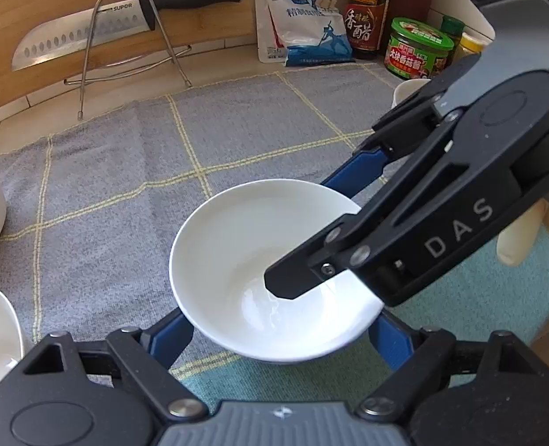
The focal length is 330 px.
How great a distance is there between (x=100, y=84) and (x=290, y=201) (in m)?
0.387

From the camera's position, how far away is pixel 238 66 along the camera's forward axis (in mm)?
434

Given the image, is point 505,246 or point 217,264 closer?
point 505,246

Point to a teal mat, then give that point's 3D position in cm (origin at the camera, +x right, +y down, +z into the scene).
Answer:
(484, 302), at (15.9, 6.0, 20.7)

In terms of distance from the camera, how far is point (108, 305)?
19.3cm

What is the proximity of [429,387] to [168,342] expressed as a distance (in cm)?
9.4

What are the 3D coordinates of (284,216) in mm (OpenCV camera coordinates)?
(6, -4, 192)

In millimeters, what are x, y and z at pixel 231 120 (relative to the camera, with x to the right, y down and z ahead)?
(-45, -110, 336)

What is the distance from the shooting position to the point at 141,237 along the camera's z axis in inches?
9.11

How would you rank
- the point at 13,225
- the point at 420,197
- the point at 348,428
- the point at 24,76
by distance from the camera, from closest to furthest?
the point at 348,428, the point at 420,197, the point at 13,225, the point at 24,76

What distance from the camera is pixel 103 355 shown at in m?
0.086

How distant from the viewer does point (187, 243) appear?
0.166 meters

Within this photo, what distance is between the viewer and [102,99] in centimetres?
36.8

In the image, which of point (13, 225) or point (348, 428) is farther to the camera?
point (13, 225)

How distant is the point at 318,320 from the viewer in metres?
0.156

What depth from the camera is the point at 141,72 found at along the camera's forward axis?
418mm

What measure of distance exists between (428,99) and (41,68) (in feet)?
1.321

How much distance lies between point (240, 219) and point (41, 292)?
0.532 ft
